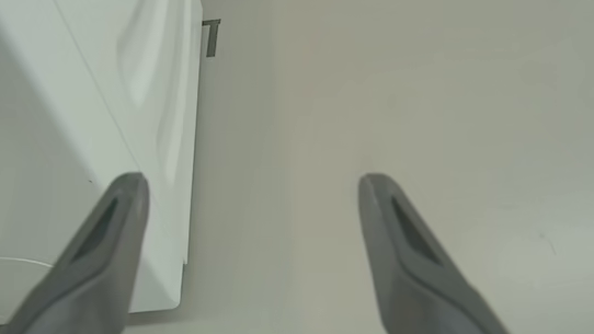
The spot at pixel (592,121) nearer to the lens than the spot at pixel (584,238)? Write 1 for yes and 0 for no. 0
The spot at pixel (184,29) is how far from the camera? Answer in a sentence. It's 55.9 cm away.
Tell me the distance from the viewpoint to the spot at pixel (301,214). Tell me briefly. Roughly 47.2 cm.
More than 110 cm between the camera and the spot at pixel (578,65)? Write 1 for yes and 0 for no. 0
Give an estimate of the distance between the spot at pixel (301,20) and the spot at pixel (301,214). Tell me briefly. 30.1 cm
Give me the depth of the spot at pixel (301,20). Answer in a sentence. The spot at pixel (301,20) sits about 67.6 cm away.
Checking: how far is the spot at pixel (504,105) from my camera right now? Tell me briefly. Roughly 54.6 cm.
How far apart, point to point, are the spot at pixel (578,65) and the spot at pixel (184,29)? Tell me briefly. Close to 39.9 cm.
